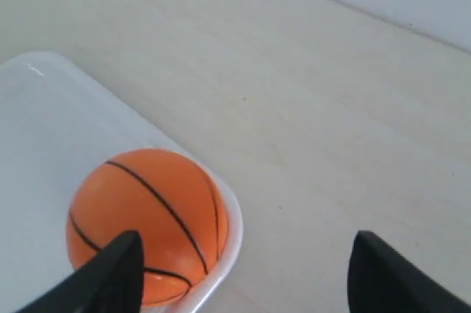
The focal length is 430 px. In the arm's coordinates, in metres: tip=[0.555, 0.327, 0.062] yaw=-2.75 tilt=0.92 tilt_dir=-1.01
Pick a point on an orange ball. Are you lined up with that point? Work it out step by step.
Orange ball: at (150, 191)
Going straight down, the gripper lands at: (281, 309)
Offset right in the image ≈ -0.036 m
Offset up in the image ≈ 0.029 m
Image right, in the arm's axes = (cos(yaw), sin(yaw)) = (cos(-2.75), sin(-2.75)) = (-0.924, -0.382)
Image up, in the arm's axes = (-sin(yaw), cos(yaw)) = (0.382, -0.924)
Move = offset right × image right + offset up × image up = -0.036 × (-0.924, -0.382) + 0.029 × (0.382, -0.924) = (0.044, -0.013) m
New position = tip + move = (0.555, 0.327) + (0.044, -0.013) = (0.599, 0.314) m
Length of the move = √(0.044² + (-0.013)²) = 0.046 m
Lined up (within 0.02 m)? 0.046 ≥ 0.02, so no
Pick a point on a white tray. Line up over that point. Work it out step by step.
White tray: at (45, 124)
Going straight down, the gripper lands at: (281, 309)
Offset right in the image ≈ -0.134 m
Offset up in the image ≈ 0.106 m
Image right, in the arm's axes = (cos(yaw), sin(yaw)) = (cos(-2.75), sin(-2.75)) = (-0.924, -0.382)
Image up, in the arm's axes = (-sin(yaw), cos(yaw)) = (0.382, -0.924)
Move = offset right × image right + offset up × image up = -0.134 × (-0.924, -0.382) + 0.106 × (0.382, -0.924) = (0.164, -0.047) m
New position = tip + move = (0.555, 0.327) + (0.164, -0.047) = (0.719, 0.280) m
Length of the move = √(0.164² + (-0.047)²) = 0.171 m
Lined up to begin with (within 0.02 m)? 0.171 ≥ 0.02, so no
